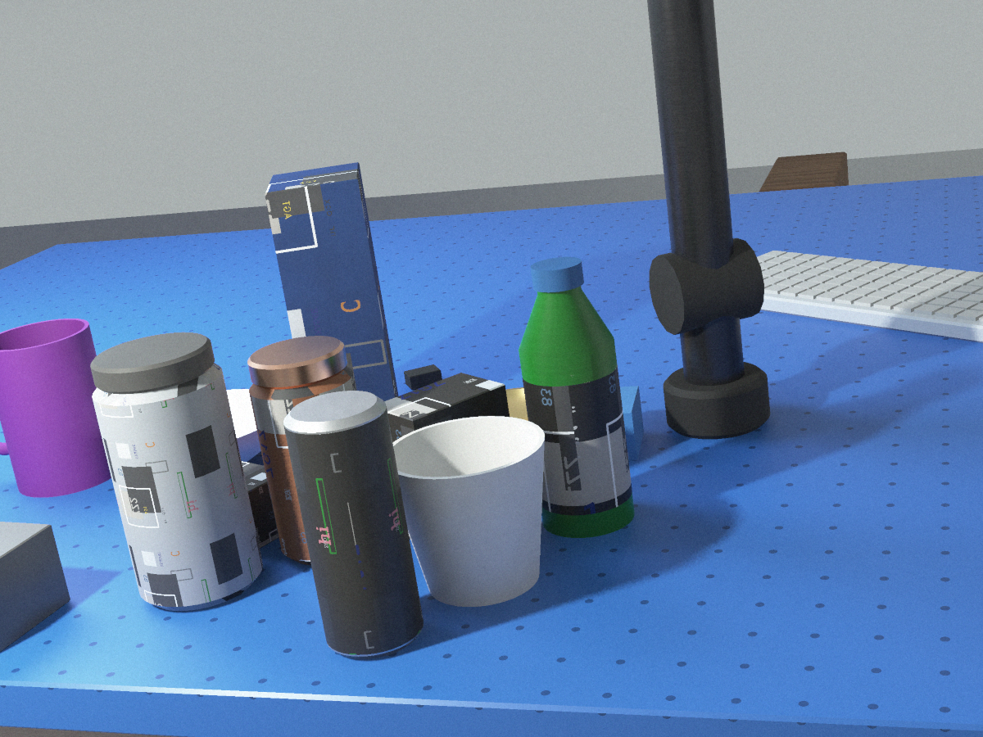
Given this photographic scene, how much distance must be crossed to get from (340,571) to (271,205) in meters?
0.36

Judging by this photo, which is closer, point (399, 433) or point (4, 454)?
point (399, 433)

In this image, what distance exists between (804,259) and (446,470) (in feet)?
1.97

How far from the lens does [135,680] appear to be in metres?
0.74

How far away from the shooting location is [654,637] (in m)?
0.71

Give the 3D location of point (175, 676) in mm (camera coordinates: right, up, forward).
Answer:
(-168, -164, 743)

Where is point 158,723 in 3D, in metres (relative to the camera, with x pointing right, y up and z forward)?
(-0.177, -0.189, 0.741)

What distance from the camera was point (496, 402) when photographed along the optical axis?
2.821 feet

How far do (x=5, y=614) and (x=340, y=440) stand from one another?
0.840 feet

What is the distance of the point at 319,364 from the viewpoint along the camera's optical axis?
812 mm

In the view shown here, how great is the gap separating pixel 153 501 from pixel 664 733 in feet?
1.05

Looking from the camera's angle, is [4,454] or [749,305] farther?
[4,454]

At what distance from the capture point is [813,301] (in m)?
1.18

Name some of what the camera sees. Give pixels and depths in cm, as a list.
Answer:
- keyboard [875, 294]: 116.5 cm
- box [332, 268]: 100.5 cm

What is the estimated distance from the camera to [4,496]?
3.423 feet

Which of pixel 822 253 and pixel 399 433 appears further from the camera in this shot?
pixel 822 253

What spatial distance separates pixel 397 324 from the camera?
1.35 metres

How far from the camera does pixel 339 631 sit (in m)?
0.73
